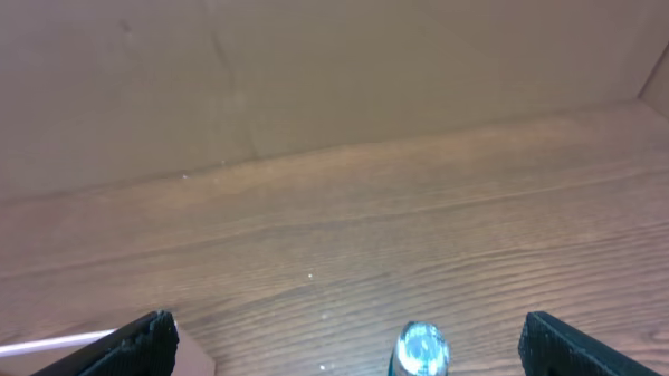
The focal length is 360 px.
<question>How much do the fingers need to go left or right to get in line with the bottle? Round it.</question>
<answer>Right 4 cm</answer>
<question>How far ahead of your fingertips is the bottle, counting only the way the gripper faces? Round it.</question>
<answer>8 cm</answer>
<question>Based on the wrist camera, what up or down move of the end effector aligns it with the bottle? Round it.</question>
<answer>Down 9 cm</answer>
